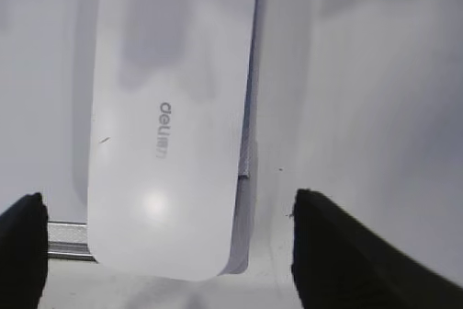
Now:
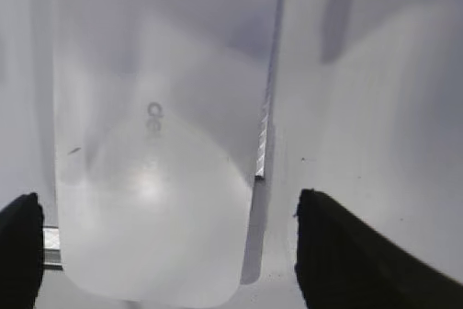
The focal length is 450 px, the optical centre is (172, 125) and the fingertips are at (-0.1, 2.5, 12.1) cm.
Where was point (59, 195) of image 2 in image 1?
[90, 180]
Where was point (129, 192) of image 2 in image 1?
[145, 175]
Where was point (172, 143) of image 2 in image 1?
[178, 136]
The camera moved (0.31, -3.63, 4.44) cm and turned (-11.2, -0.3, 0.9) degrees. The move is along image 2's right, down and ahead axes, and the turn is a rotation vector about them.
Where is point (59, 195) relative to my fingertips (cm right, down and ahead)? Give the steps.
In image 1: (90, 180)
Lens distortion: small
With the camera's turn undone = (90, 180) rotated by (11.2, 0.3, -0.9) degrees = (93, 93)
Shift in y = 93 - 195 = -102 px
Pixels from centre = 93 - 125 = -32 px
Depth = (focal length * move down - pixels from centre * move ahead) / shift = (450 * (-3.63) - (-32) * 4.44) / (-102) = (-1633.5 - (-142.08)) / (-102) = -1491.42 / (-102) = 14.6 cm
Right of the camera = (x - centre x) * depth / focal length = (59 - 172) * 14.6 / 450 = -3.7 cm
Down from the camera = (y - centre y) * depth / focal length = (195 - 125) * 14.6 / 450 = 2.3 cm
Offset = (right, down, depth) - fingertips = (-3.7, 2.3, 14.6) - (-0.1, 2.5, 12.1) = (-3.6, -0.2, 2.5) cm
Would closing now pinch that exact spot? no
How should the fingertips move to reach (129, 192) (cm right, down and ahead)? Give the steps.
In image 1: (145, 175)
Lens distortion: small
With the camera's turn undone = (145, 175) rotated by (11.2, 0.3, -0.9) degrees = (148, 87)
Shift in y = 87 - 192 = -105 px
Pixels from centre = 87 - 125 = -38 px
Depth = (focal length * move down - pixels from centre * move ahead) / shift = (450 * (-3.63) - (-38) * 4.44) / (-105) = (-1633.5 - (-168.72)) / (-105) = -1464.78 / (-105) = 14.0 cm
Right of the camera = (x - centre x) * depth / focal length = (129 - 172) * 14.0 / 450 = -1.3 cm
Down from the camera = (y - centre y) * depth / focal length = (192 - 125) * 14.0 / 450 = 2.1 cm
Offset = (right, down, depth) - fingertips = (-1.3, 2.1, 14.0) - (-0.1, 2.5, 12.1) = (-1.2, -0.4, 1.9) cm
Would closing now pinch that exact spot? no
